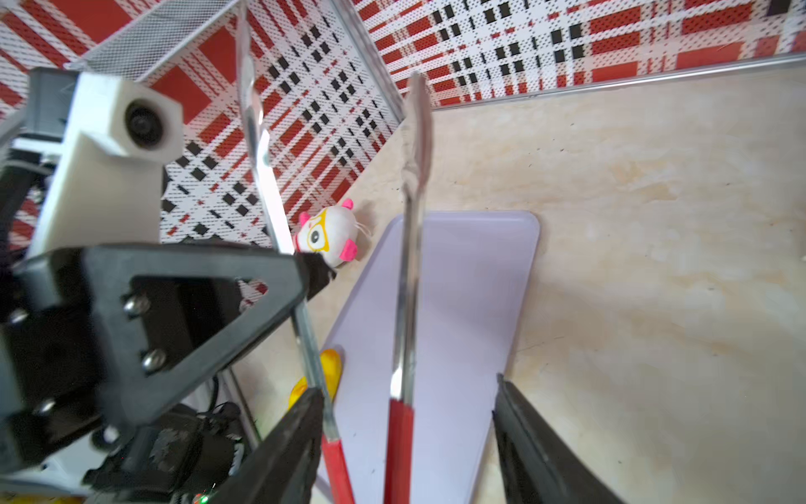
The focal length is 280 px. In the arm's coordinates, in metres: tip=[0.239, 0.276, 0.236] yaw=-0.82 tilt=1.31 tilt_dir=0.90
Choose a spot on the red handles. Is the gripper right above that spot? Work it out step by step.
Red handles: pixel (399, 445)
Spot straight below the gripper: (405, 407)
Offset right in the picture: about -0.003 m
Offset up in the picture: about -0.009 m
Picture right, in the arm's axes = (cos(yaw), sin(yaw)) = (cos(-0.82), sin(-0.82)) = (0.682, -0.731)
Picture up, in the arm's axes = (-sin(yaw), cos(yaw)) = (0.731, 0.682)
Move = offset right * picture right + offset up * picture up = -0.003 * (0.682, -0.731) + (-0.009) * (0.731, 0.682) = (-0.009, -0.004) m
Target = tip + move = (0.239, 0.276) + (-0.009, -0.004) = (0.230, 0.272) m
Length of the move = sqrt((-0.009)^2 + (-0.004)^2) = 0.010 m
Lined up (within 0.02 m)? 0.010 < 0.02, so yes
